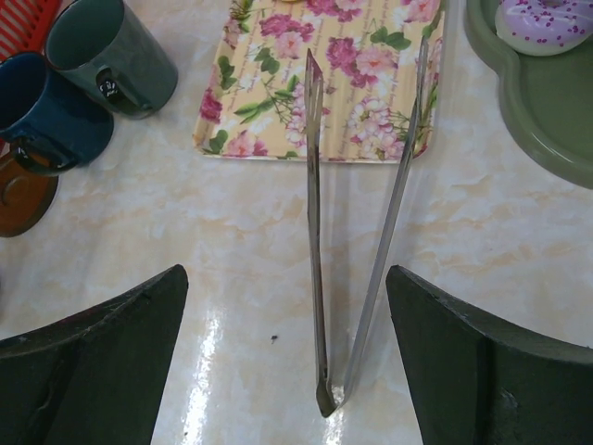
[request] Relative distance to fingertips: is the purple doughnut or the round brown saucer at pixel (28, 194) closer?
A: the purple doughnut B: the round brown saucer
[reply] A
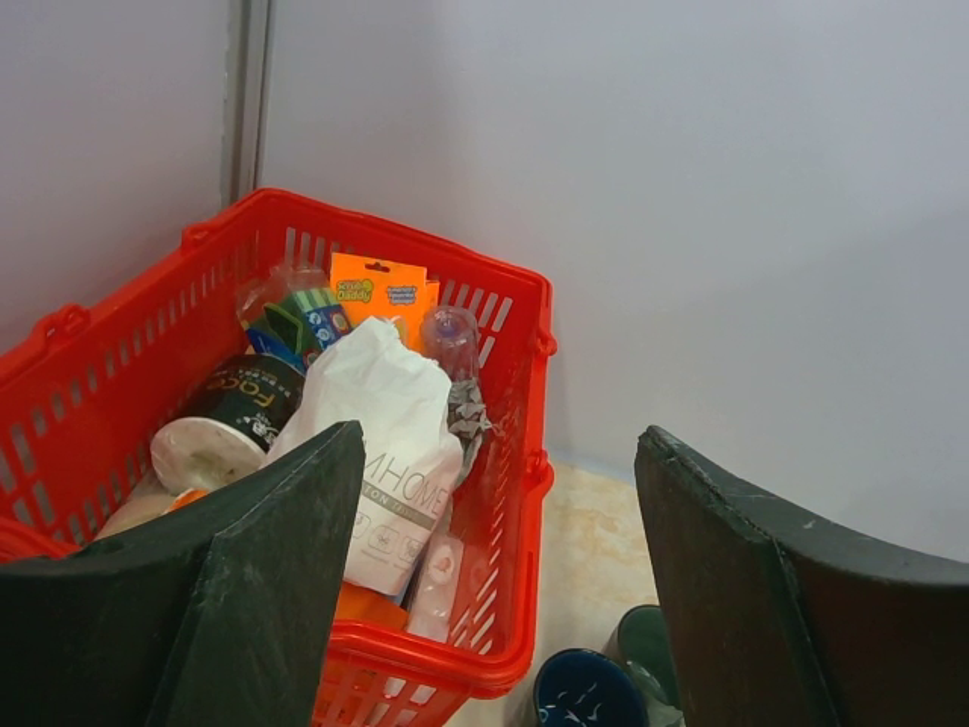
[request] Relative distance to fingertips: is the white pouch at pixel (368, 379) or the red basket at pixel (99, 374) closer?
A: the red basket B: the white pouch
[reply] B
